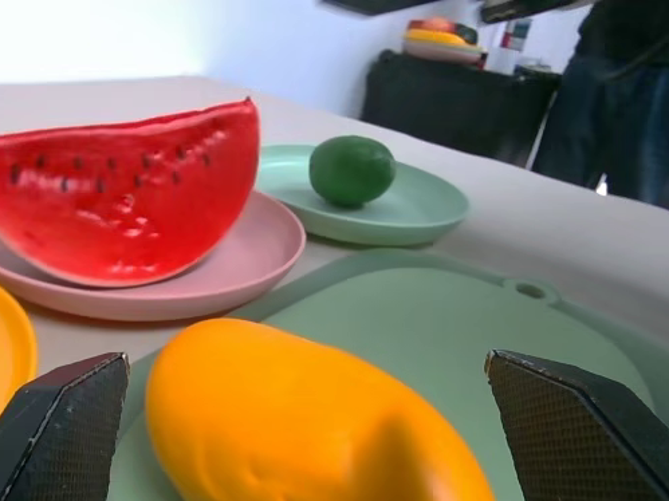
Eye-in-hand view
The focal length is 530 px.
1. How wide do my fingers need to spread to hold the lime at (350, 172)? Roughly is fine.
around 6 centimetres
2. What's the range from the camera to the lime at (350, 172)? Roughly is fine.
around 39 centimetres
